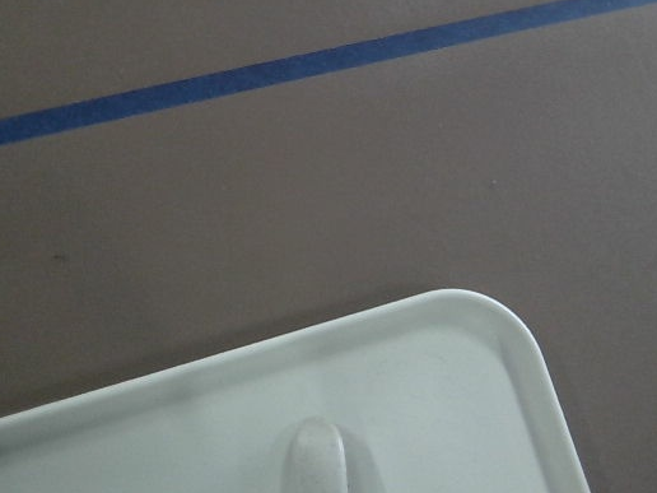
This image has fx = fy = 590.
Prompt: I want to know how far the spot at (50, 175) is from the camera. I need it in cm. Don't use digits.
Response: twenty-one centimetres

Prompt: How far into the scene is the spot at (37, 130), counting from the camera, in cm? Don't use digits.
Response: twenty-two centimetres

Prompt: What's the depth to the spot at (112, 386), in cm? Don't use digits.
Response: nineteen centimetres

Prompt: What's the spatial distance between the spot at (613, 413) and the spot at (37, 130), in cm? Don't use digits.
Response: twenty-four centimetres

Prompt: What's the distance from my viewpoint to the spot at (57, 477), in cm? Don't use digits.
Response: nineteen centimetres

